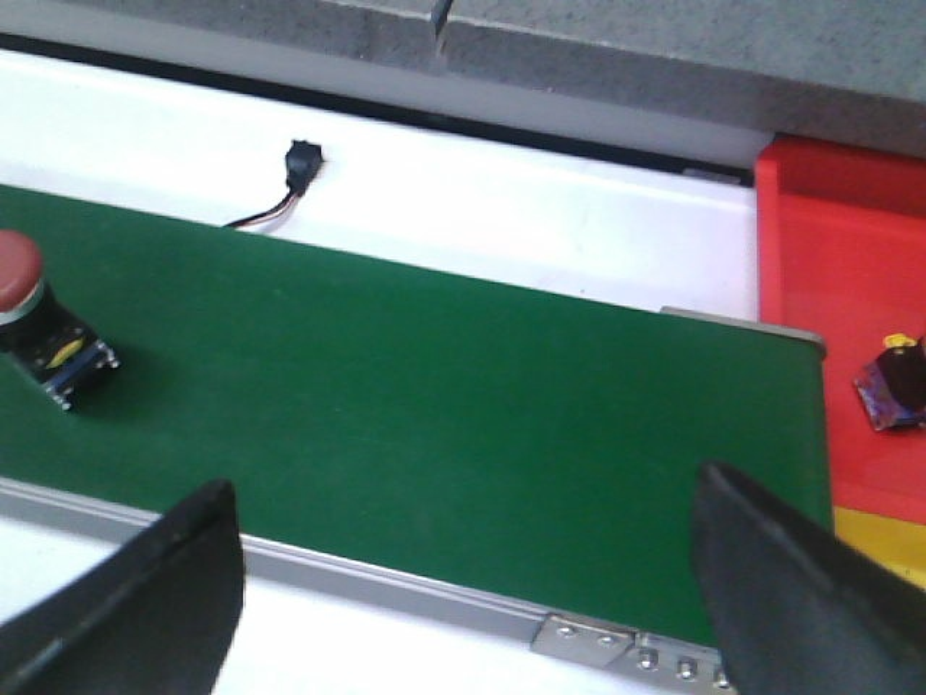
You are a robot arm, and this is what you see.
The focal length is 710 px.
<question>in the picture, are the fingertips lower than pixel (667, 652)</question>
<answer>No.</answer>
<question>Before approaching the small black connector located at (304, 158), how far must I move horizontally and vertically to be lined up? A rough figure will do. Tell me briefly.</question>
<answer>Approximately 10 centimeters left and 1 centimeter up.</answer>
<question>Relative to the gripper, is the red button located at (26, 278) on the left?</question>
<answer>Yes</answer>
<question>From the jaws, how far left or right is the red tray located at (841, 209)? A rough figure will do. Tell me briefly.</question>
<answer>It comes to 25 centimeters right.</answer>
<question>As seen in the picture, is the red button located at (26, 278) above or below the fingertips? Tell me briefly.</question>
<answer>The red button located at (26, 278) appears above the fingertips in the picture.</answer>
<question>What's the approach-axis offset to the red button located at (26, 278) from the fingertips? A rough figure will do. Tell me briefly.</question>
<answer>That'd be 16 centimeters.</answer>
